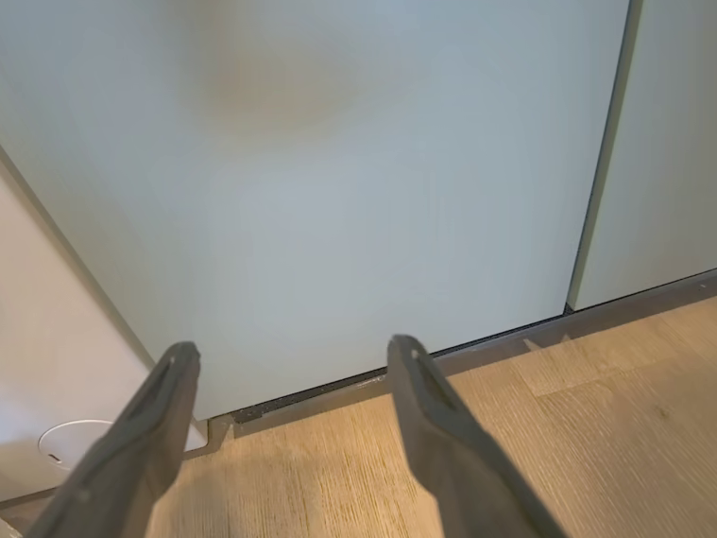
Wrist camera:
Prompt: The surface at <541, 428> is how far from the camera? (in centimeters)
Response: 51.9 centimeters, roughly.

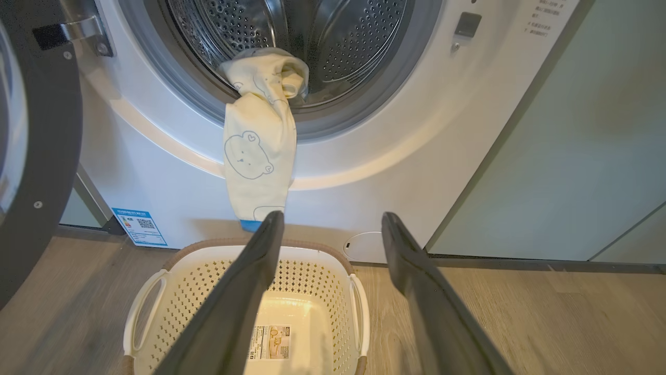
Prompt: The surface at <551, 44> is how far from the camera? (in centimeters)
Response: 25.9 centimeters, roughly.

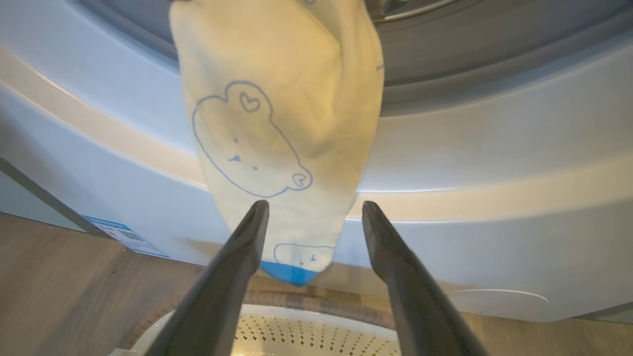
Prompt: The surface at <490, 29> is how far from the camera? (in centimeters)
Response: 8.7 centimeters, roughly.

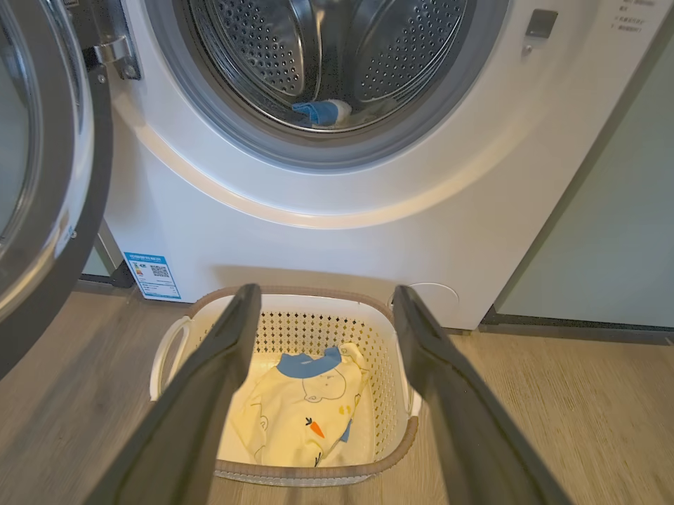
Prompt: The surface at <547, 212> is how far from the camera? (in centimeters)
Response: 42.4 centimeters, roughly.

